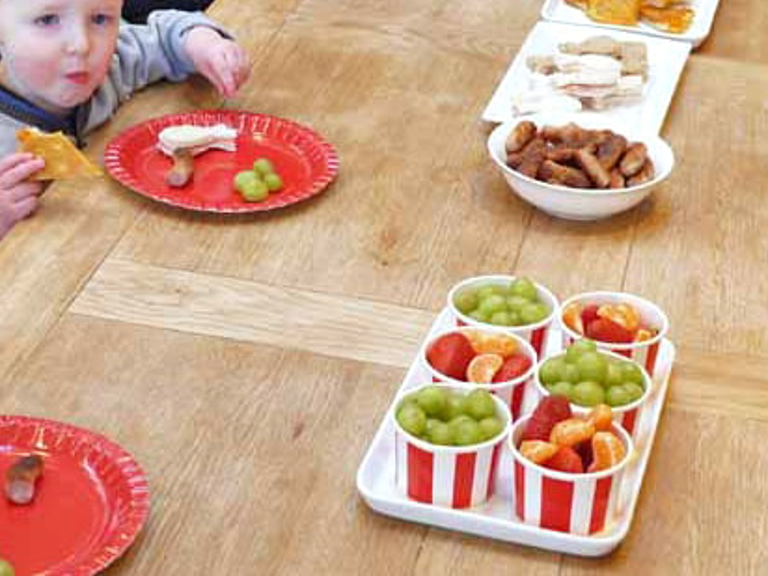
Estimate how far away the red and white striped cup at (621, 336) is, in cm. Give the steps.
Endpoints: (562, 304), (667, 342)
Physical size ≈ 8.8 cm
Apparent size = √((667 - 562)² + (342 - 304)²) = 112 px
Focal length ≈ 1660 px
Distance = focal length · physical size / apparent size = 1660 · 8.8 / 112 = 130.4 cm
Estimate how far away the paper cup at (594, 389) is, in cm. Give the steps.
Endpoints: (545, 359), (647, 403)
Physical size ≈ 8.0 cm
Apparent size = √((647 - 545)² + (403 - 359)²) = 111 px
Distance = focal length · physical size / apparent size = 1660 · 8.0 / 111 = 119.6 cm
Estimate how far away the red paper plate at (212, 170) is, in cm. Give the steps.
Endpoints: (102, 164), (340, 164)
Physical size ≈ 23.3 cm
Apparent size = 340 - 102 = 238 px
Distance = focal length · physical size / apparent size = 1660 · 23.3 / 238 = 162.5 cm
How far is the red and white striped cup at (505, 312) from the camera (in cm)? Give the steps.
Endpoints: (451, 288), (552, 321)
Physical size ≈ 8.3 cm
Apparent size = √((552 - 451)² + (321 - 288)²) = 106 px
Distance = focal length · physical size / apparent size = 1660 · 8.3 / 106 = 130.0 cm
